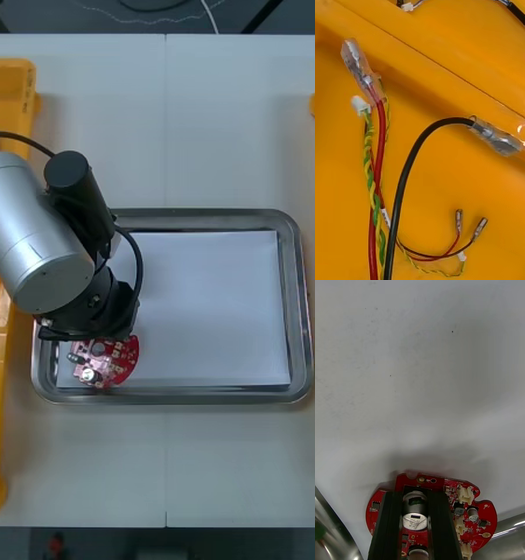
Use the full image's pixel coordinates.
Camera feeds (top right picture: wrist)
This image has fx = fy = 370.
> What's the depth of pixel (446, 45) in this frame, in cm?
approx. 22.9 centimetres
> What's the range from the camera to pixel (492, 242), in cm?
approx. 31.7 centimetres
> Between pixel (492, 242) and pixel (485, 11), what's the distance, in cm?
approx. 18.4 centimetres
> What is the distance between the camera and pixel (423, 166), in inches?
approx. 11.9 inches
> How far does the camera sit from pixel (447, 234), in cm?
approx. 31.2 centimetres
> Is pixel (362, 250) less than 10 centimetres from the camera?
no
